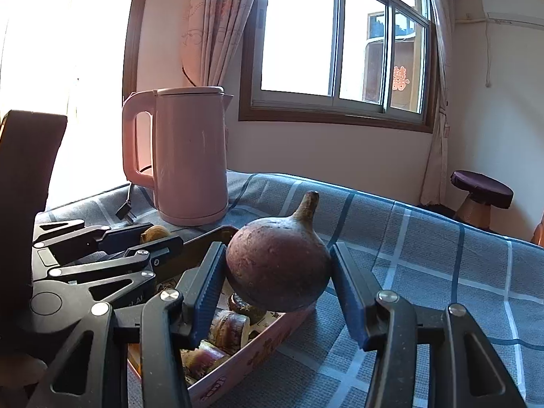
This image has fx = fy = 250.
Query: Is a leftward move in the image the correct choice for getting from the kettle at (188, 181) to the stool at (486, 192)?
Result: no
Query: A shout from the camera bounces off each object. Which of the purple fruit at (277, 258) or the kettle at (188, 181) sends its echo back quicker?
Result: the purple fruit
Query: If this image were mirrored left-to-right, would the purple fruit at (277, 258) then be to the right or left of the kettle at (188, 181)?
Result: left
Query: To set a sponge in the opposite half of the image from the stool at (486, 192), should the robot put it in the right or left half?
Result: left
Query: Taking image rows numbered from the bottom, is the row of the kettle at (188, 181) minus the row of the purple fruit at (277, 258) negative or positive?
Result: positive
